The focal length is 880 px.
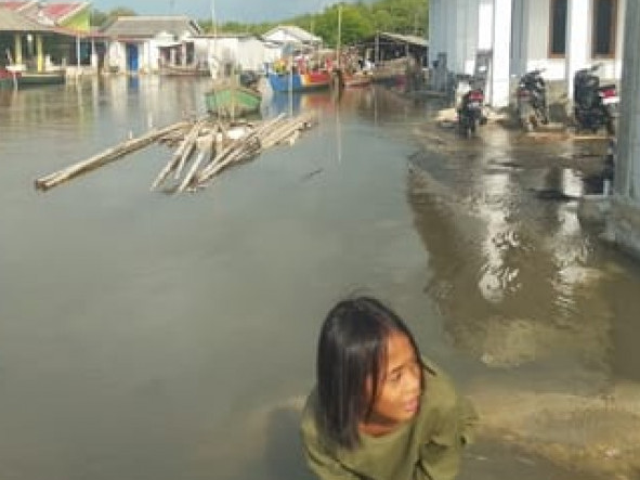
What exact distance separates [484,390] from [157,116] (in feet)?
78.0

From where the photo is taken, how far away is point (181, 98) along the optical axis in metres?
37.2

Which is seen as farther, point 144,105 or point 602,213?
point 144,105

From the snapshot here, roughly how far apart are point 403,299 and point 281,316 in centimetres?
104

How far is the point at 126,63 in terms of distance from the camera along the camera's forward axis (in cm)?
6783

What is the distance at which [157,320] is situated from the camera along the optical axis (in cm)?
680

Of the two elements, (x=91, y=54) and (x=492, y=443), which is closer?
(x=492, y=443)

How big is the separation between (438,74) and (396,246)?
26.6 m

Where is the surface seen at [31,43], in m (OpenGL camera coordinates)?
(-18.52, 12.60, -56.58)

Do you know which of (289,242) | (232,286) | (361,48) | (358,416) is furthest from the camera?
(361,48)

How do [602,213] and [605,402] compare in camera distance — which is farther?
[602,213]

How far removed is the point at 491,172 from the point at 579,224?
4081mm

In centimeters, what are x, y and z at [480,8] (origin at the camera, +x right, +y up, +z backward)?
(406, 587, -2220)

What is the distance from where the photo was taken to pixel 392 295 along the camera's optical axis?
7226 millimetres

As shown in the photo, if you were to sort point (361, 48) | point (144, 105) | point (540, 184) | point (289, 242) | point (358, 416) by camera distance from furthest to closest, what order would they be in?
point (361, 48) > point (144, 105) > point (540, 184) > point (289, 242) > point (358, 416)

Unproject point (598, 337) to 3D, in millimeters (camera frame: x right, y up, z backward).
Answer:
(1904, -667, -6006)

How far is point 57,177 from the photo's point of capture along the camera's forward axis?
13807 mm

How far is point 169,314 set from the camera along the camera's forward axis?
6.92m

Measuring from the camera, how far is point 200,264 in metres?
8.47

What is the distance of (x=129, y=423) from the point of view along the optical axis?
495 cm

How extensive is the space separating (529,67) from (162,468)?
58.3ft

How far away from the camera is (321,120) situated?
25364mm

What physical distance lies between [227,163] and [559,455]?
11989 mm
